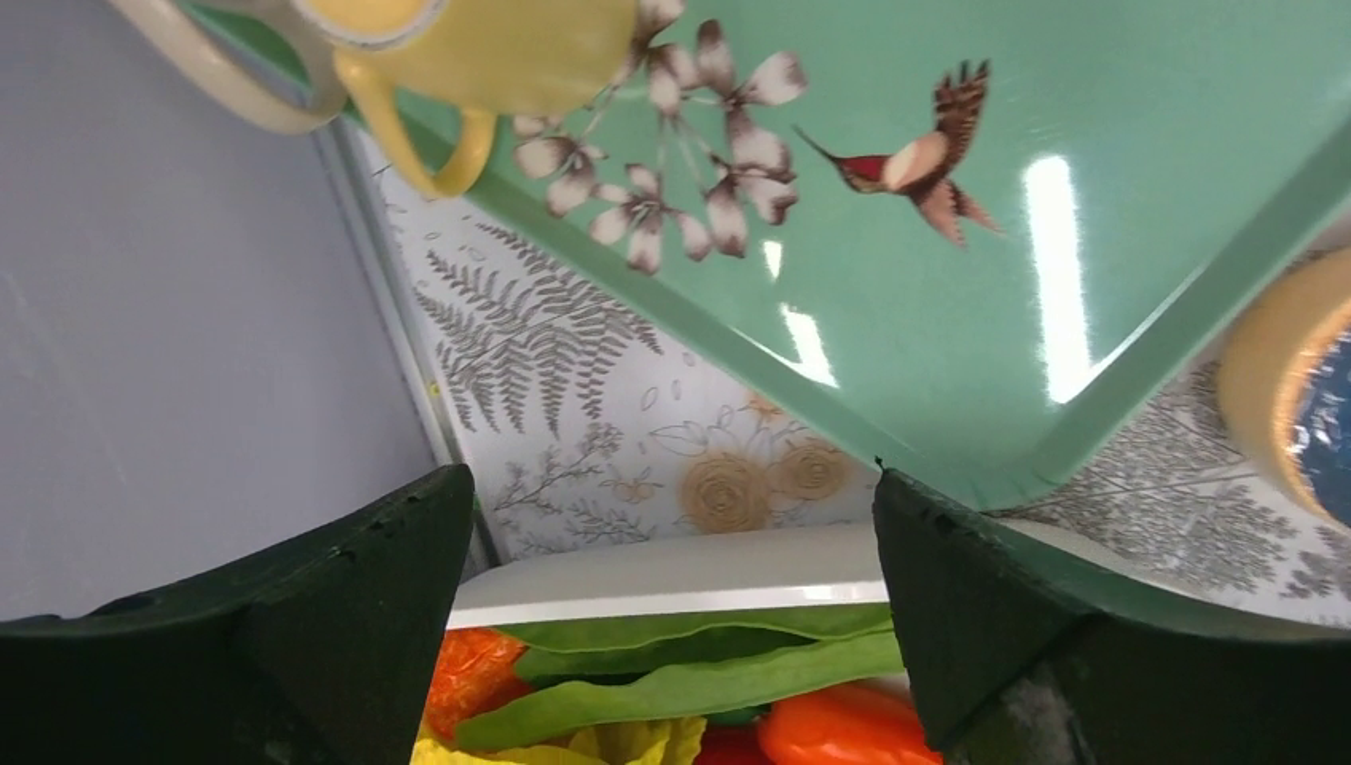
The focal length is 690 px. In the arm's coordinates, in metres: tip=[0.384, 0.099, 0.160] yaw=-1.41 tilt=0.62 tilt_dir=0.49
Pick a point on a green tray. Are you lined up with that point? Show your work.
Green tray: pixel (964, 343)
Going straight down, the gripper lands at: (751, 337)
Error right in the picture ≈ 0.082 m
Error up in the picture ≈ 0.002 m
Picture right, in the arm's axes = (cos(yaw), sin(yaw)) = (cos(-1.41), sin(-1.41)) = (0.160, -0.987)
Picture up, in the arm's axes = (-sin(yaw), cos(yaw)) = (0.987, 0.160)
Move = error right × picture right + error up × picture up = 0.082 × (0.160, -0.987) + 0.002 × (0.987, 0.160) = (0.015, -0.081) m
New position = tip + move = (0.384, 0.099) + (0.015, -0.081) = (0.399, 0.018) m
Length of the move = √(0.015² + (-0.081)²) = 0.082 m
Lined up (within 0.02 m)? 0.082 ≥ 0.02, so no
